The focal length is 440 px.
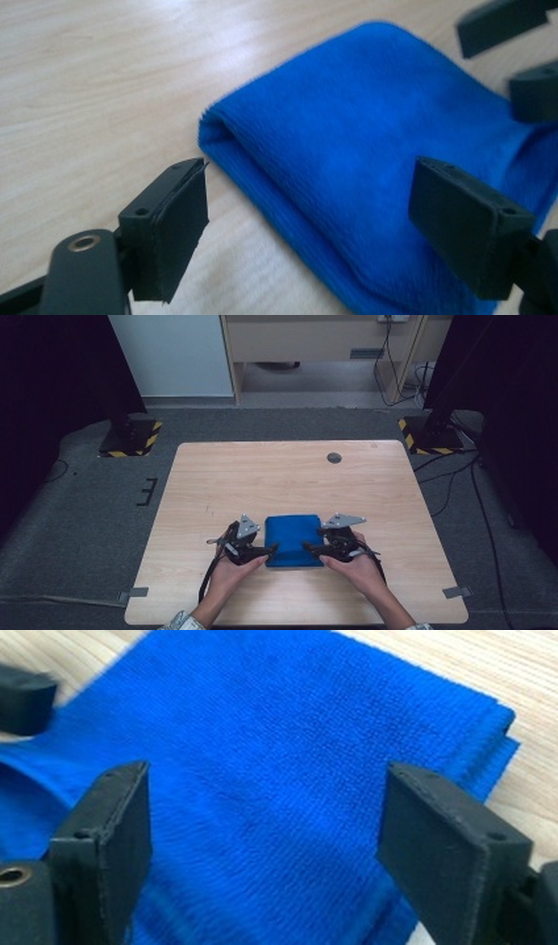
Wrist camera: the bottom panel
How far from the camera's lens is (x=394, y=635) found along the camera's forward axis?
205 mm

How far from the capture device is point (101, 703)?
6.50 inches

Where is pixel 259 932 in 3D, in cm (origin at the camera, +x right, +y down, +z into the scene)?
(-0.5, 3.9, 11.9)

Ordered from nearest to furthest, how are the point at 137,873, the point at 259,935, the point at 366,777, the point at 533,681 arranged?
the point at 137,873 → the point at 259,935 → the point at 366,777 → the point at 533,681

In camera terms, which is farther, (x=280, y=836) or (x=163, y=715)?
(x=163, y=715)

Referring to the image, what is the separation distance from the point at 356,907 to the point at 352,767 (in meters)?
0.045

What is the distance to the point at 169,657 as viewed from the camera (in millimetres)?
172

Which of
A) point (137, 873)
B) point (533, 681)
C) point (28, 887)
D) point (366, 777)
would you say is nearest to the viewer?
point (28, 887)

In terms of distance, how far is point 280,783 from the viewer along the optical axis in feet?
0.482

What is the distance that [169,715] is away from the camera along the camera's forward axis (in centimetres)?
16.2

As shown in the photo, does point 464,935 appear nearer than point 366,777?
Yes

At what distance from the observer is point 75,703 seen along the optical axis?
6.51 inches

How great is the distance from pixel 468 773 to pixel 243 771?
6.8cm

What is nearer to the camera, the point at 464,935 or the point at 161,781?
the point at 464,935

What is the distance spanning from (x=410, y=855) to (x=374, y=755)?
0.201 feet

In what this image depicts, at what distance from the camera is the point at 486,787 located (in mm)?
128

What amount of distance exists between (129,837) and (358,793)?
0.080 m

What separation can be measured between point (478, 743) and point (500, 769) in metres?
0.012

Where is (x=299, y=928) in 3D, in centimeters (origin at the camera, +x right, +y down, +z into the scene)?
(0.5, 3.8, 12.3)

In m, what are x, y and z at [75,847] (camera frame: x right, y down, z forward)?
(-0.031, 0.009, 0.063)

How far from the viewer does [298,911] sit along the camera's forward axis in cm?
12.3

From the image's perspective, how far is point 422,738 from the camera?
5.43 inches

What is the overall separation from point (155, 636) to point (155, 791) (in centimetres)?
7.2
